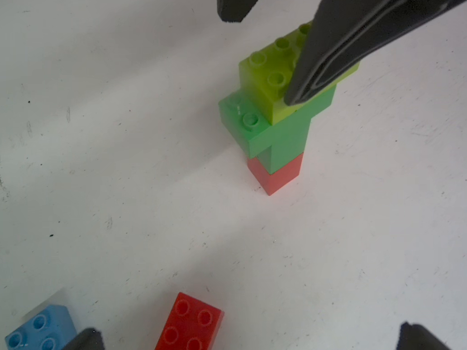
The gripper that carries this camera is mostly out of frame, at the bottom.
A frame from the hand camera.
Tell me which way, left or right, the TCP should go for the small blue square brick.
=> Left
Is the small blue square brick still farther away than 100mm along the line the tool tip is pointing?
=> No
